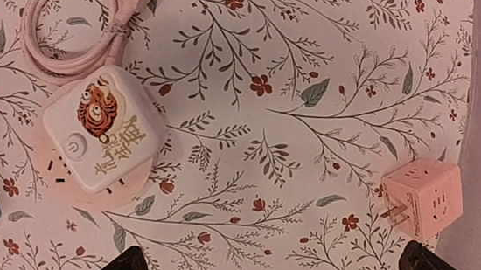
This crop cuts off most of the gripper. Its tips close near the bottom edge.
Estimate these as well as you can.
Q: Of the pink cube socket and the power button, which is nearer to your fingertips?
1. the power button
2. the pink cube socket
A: 1.
